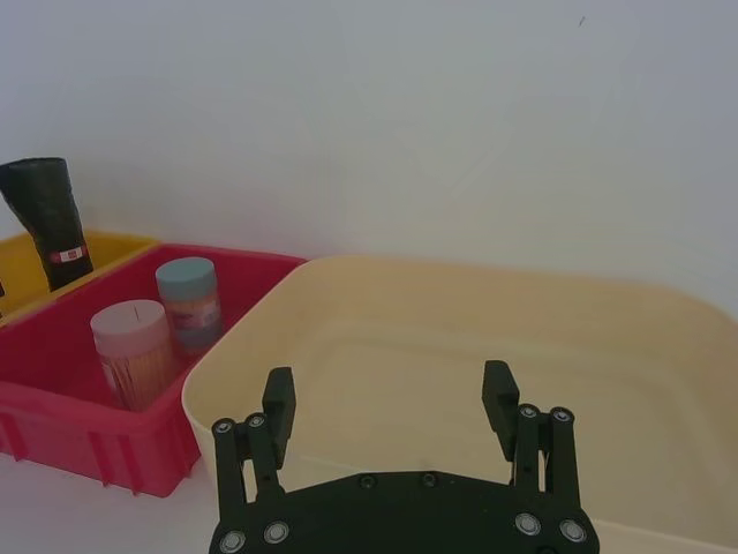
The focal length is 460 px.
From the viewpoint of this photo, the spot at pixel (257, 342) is 346 mm away.
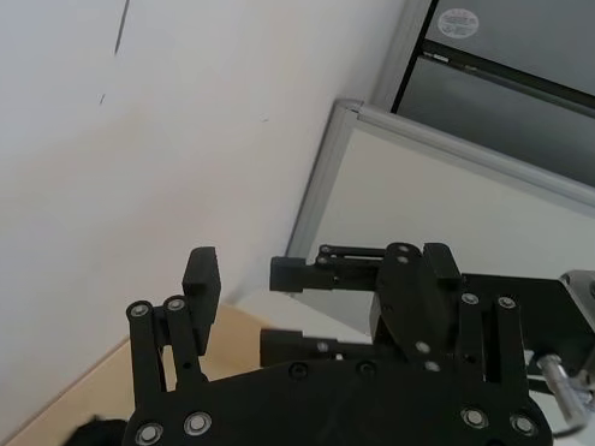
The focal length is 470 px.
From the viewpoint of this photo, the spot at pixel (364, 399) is 111 mm away.
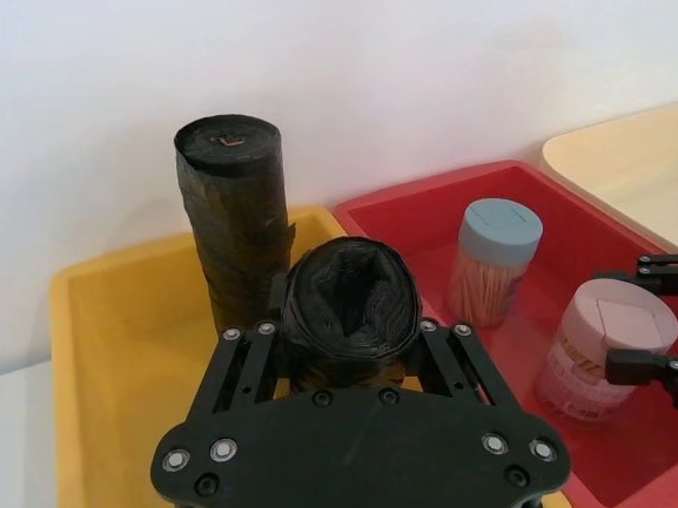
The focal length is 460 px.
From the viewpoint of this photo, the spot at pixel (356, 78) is 301 mm away.
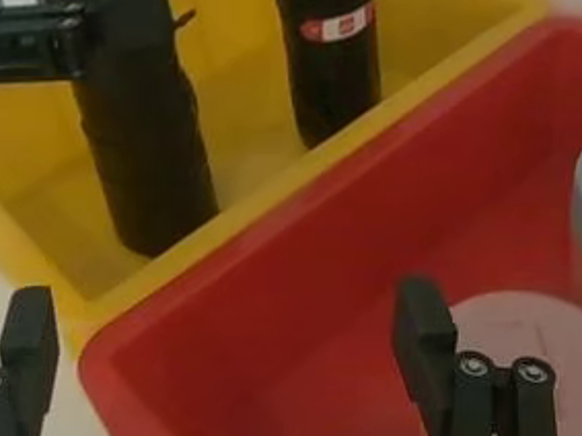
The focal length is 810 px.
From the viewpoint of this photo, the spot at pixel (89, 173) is 411 mm away.
